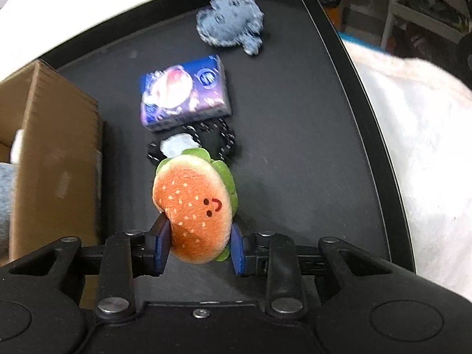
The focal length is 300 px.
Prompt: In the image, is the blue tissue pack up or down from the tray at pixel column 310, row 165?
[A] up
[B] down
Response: [A] up

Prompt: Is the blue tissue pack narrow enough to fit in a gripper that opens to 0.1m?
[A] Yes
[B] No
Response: [A] Yes

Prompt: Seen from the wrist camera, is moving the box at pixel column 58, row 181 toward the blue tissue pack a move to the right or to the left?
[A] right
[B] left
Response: [A] right

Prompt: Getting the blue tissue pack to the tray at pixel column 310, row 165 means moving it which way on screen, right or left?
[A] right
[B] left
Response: [A] right

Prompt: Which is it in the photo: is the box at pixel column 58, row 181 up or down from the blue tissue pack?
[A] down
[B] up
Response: [A] down

